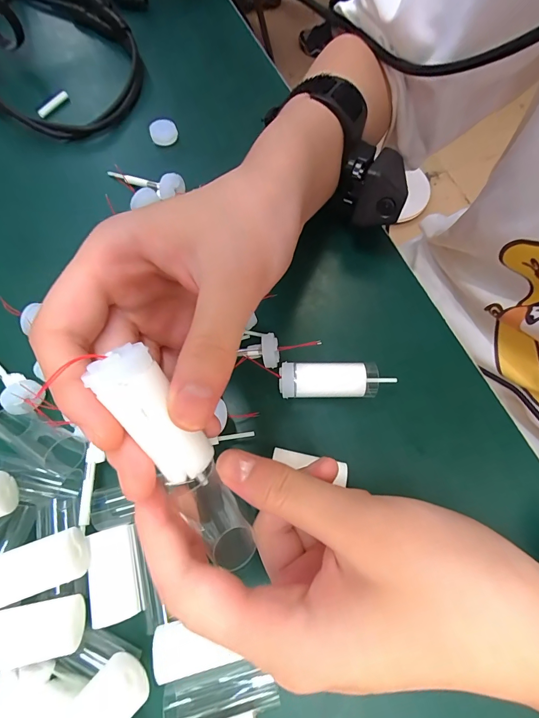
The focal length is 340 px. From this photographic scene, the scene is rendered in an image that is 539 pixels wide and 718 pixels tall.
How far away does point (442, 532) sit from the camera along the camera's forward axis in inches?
3.98

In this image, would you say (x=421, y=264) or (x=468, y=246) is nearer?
(x=468, y=246)

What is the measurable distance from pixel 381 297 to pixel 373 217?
0.170 ft

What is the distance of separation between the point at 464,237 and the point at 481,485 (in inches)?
8.63

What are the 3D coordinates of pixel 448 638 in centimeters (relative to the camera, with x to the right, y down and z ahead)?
(4.8, 7.6, 8.8)

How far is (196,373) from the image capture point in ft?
0.363

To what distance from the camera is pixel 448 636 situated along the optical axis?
3.48 inches

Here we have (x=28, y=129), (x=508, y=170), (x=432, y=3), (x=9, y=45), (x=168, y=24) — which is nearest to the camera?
(x=432, y=3)

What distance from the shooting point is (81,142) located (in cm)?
28.9

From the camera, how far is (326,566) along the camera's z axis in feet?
0.356

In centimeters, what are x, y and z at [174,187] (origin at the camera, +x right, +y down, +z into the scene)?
(-6.8, -12.1, 25.3)

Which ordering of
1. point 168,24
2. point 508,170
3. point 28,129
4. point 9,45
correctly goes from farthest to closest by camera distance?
point 168,24, point 9,45, point 28,129, point 508,170

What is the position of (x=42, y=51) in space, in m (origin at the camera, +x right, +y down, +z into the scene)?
(-0.203, -0.274, 0.325)

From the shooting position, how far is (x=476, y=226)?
0.283 m

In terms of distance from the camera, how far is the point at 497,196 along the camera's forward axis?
9.89 inches

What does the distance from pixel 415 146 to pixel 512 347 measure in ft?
0.626

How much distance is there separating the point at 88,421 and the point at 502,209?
298 millimetres

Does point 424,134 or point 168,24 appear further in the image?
point 168,24

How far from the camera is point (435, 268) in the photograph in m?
0.391

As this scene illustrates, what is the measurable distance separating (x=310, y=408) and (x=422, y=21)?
236mm

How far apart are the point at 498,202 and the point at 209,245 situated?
0.240 metres

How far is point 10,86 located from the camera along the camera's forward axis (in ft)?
1.042

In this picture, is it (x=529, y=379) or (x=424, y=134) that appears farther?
(x=529, y=379)
